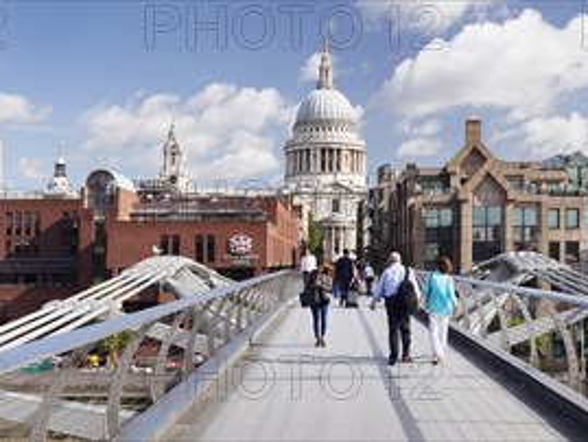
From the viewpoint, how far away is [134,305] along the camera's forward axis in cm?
5482

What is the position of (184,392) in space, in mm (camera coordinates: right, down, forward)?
(-817, 1293, 6661)

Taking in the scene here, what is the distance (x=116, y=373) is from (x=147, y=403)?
1490mm

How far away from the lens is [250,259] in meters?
55.1

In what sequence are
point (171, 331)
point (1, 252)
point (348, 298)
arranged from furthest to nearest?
point (1, 252) > point (348, 298) > point (171, 331)

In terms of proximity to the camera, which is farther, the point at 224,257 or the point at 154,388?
the point at 224,257

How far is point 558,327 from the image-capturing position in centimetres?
767

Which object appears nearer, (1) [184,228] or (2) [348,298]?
(2) [348,298]

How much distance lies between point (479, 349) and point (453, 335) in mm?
2240

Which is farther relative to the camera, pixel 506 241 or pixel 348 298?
pixel 506 241

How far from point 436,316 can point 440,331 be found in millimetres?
237

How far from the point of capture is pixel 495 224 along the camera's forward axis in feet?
164

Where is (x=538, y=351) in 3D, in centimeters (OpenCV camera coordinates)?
(260, 138, 910)

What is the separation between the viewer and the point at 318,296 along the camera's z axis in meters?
11.9

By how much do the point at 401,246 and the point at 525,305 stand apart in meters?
53.0

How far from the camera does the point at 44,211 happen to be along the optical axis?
221 ft

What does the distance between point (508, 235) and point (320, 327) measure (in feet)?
129

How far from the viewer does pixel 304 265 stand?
50.6 ft

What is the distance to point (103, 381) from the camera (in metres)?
5.37

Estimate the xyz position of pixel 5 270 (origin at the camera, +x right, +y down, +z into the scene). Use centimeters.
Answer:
(-2140, 367, 6683)

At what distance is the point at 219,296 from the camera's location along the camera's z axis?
8474 millimetres

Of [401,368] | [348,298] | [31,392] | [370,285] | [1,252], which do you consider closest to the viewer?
[31,392]

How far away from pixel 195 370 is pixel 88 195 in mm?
61921
